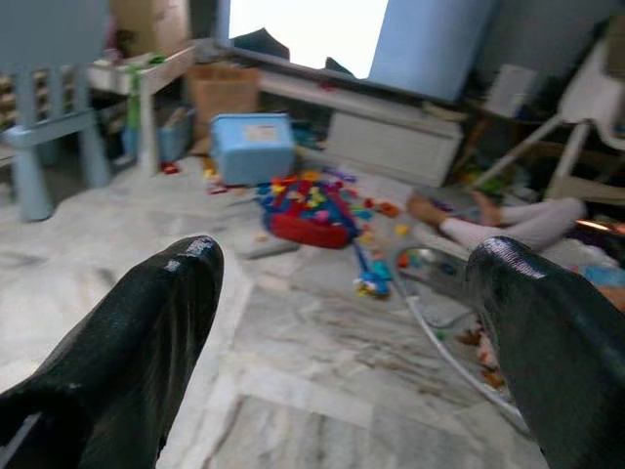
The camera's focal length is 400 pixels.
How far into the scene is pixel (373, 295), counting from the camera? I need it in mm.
1197
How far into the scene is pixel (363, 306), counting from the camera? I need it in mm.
1153
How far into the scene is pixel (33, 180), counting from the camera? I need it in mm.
1151
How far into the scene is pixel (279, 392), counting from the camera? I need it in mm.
905
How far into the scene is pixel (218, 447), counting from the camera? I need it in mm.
798
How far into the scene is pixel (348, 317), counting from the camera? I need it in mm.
1112
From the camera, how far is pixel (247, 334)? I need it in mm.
1006
